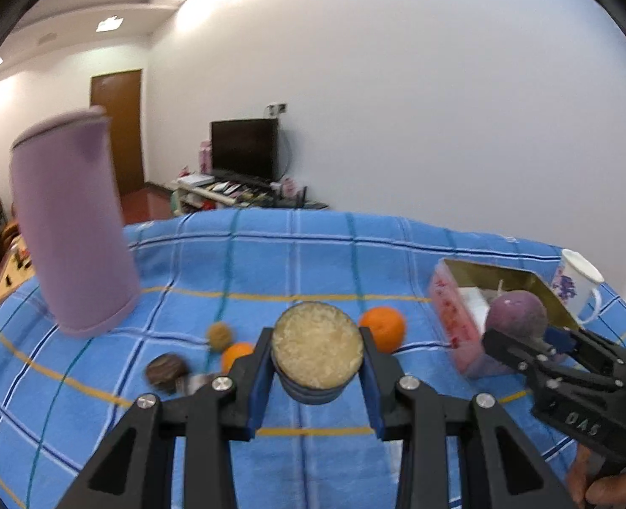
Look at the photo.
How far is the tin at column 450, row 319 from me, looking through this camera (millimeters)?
247 millimeters

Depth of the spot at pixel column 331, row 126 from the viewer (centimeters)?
144.0 centimeters

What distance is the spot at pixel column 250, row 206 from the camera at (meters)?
1.521 meters

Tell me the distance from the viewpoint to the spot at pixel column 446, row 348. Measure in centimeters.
23.1 centimeters

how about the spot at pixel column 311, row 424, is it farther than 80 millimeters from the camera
Yes

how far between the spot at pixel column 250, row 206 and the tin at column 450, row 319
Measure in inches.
56.1 inches

